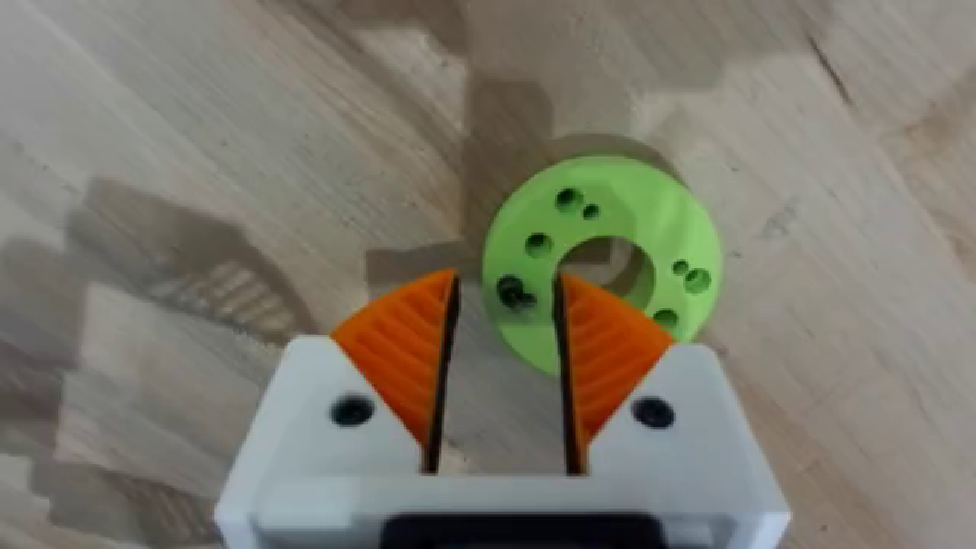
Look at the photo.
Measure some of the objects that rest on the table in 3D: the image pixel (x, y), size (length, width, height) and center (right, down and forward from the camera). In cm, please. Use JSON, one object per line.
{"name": "green plastic ring", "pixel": [571, 203], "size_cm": [8.6, 7.6, 2.1], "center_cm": [4.0, -0.8, 21.2]}

